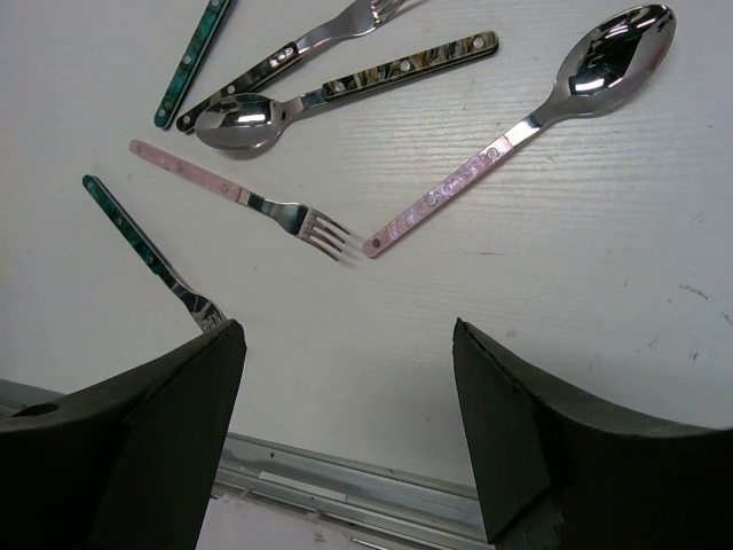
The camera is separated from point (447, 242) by 29 centimetres.
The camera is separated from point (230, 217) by 35 centimetres.
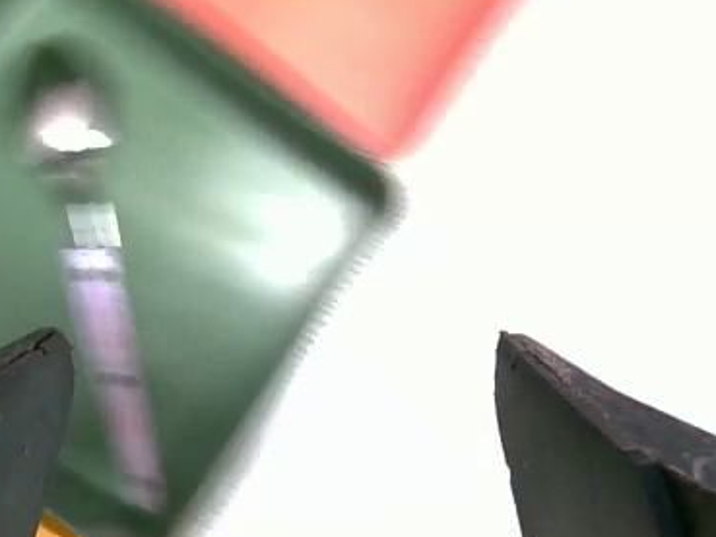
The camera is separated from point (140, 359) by 34 centimetres.
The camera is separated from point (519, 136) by 38 centimetres.
